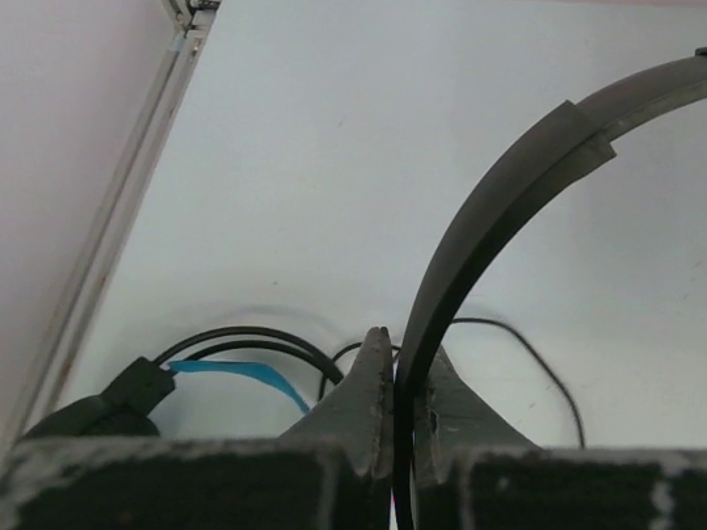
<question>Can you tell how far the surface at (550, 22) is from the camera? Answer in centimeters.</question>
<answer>54.0 centimeters</answer>
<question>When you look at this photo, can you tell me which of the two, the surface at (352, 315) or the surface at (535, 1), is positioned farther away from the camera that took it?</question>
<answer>the surface at (535, 1)</answer>
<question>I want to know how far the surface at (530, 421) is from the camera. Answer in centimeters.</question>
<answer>38.7 centimeters</answer>
